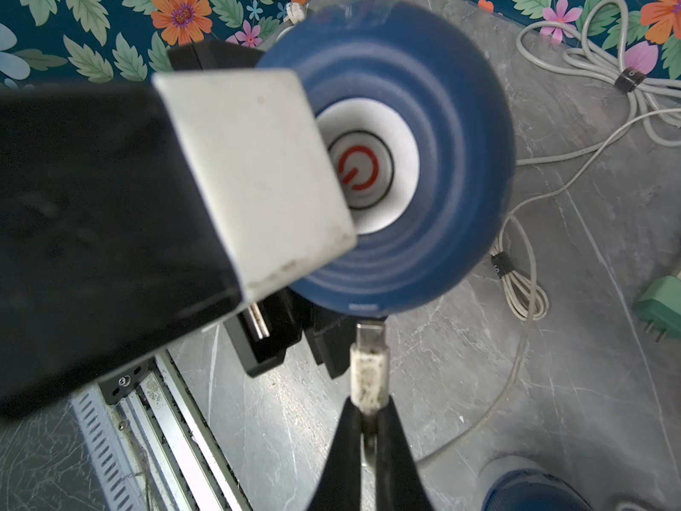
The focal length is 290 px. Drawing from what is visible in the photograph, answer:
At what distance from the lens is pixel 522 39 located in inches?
16.82

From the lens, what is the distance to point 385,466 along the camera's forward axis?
67mm

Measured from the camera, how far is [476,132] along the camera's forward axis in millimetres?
59

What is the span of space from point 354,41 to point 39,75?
0.67 m

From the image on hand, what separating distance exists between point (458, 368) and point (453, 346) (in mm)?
23

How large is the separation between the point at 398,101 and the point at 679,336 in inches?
15.55

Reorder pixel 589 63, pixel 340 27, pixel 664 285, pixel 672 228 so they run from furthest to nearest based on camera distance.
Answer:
pixel 589 63, pixel 672 228, pixel 664 285, pixel 340 27

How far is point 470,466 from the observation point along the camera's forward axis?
29.1 cm

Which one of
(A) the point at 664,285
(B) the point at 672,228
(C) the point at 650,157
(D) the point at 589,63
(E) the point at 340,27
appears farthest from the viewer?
(D) the point at 589,63

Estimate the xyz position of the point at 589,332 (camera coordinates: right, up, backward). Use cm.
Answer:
(27.4, -7.9, -29.6)

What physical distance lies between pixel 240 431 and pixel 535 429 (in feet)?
1.09

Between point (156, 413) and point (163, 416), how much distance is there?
0.46 inches

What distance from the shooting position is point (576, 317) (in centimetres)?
30.3

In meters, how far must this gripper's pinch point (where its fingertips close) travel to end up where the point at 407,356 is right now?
0.26

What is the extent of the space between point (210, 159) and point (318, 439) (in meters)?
0.36

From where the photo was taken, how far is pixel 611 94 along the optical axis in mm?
364

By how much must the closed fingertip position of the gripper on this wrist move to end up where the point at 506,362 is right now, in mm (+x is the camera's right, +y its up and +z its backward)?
(178, -63, -213)

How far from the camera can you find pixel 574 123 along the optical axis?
365mm

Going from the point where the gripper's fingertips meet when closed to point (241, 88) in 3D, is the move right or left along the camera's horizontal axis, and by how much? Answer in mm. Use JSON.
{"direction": "left", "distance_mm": 23}

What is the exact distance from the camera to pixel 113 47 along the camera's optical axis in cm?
50.5

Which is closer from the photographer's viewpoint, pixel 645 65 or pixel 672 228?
pixel 672 228

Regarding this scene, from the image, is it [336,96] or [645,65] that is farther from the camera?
[645,65]

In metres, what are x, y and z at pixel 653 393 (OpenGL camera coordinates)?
(0.315, -0.130, -0.267)

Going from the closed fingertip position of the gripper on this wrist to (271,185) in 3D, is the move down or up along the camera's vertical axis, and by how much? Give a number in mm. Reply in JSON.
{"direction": "up", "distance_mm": 58}

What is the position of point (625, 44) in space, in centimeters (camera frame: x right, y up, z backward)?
(38.0, 26.3, -34.6)

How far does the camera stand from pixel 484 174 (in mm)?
60

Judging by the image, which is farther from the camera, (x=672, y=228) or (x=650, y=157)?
(x=650, y=157)
